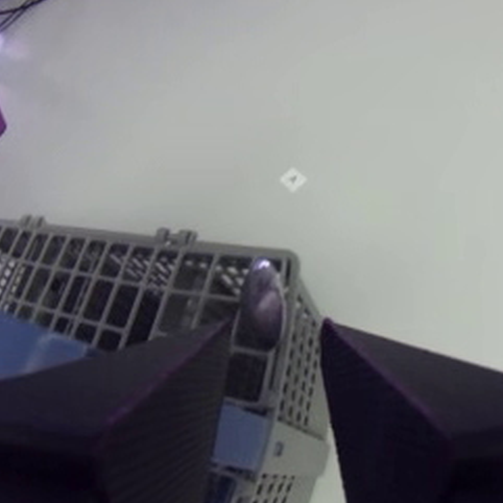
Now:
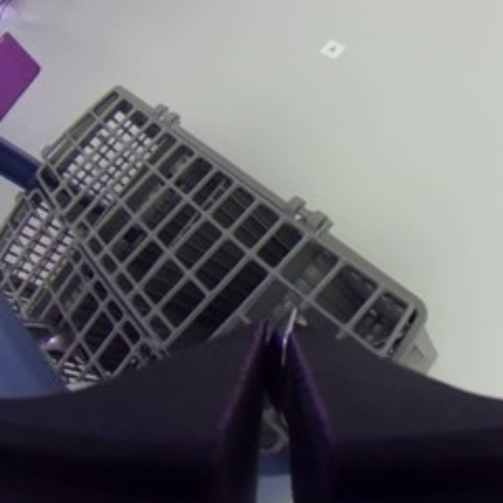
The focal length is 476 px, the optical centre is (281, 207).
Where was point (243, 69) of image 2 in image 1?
[198, 184]
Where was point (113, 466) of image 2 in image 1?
on the gripper
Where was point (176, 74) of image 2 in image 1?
[131, 172]
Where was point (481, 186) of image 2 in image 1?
hidden
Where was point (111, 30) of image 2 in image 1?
[79, 101]
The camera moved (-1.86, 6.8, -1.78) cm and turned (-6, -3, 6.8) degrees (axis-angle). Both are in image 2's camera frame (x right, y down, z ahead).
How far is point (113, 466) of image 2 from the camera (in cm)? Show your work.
Match in image 1: it moves with the camera, so can't triangulate
Depth ≈ 3.9 cm
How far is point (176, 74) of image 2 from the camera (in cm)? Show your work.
Match in image 1: (131, 172)
Lens distortion: too large to triangulate
Depth ≈ 43.6 cm
